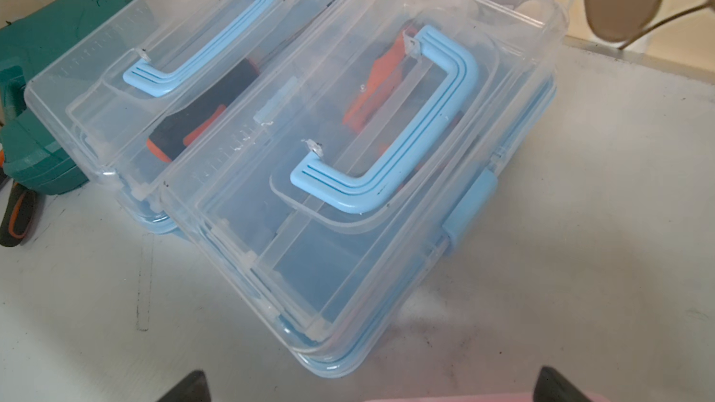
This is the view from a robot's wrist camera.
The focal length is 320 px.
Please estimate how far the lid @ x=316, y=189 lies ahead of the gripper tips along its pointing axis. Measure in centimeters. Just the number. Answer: 10.0
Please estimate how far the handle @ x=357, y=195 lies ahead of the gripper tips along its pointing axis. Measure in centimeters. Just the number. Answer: 9.3
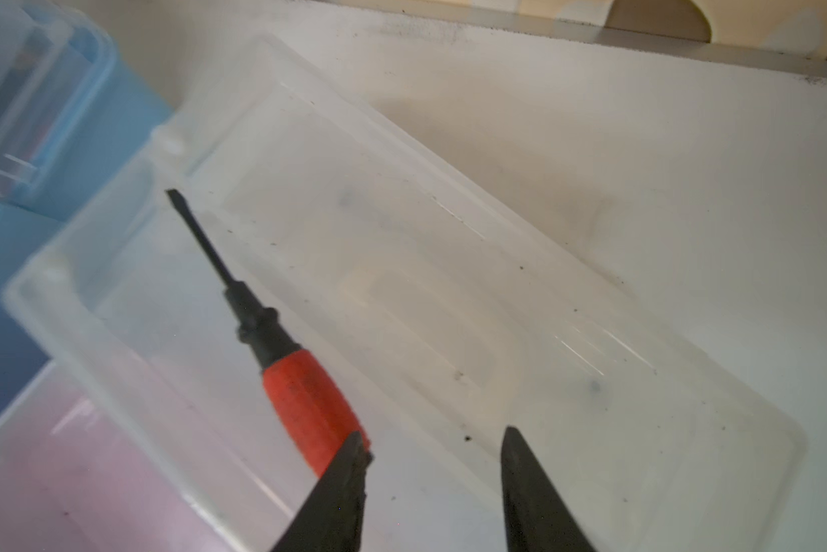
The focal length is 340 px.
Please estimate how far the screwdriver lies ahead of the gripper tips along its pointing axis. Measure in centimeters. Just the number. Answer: 1.6
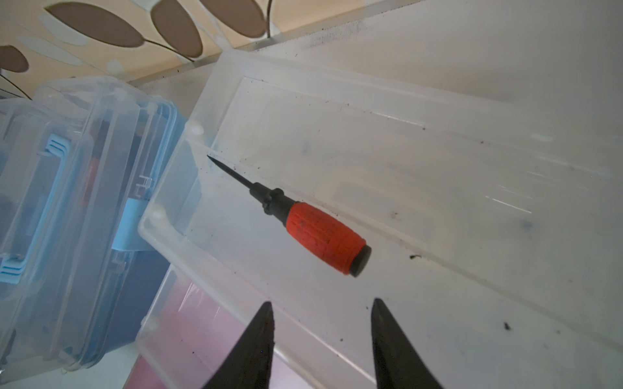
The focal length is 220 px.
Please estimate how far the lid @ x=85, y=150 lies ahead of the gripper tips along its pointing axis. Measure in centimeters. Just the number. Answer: 13.4
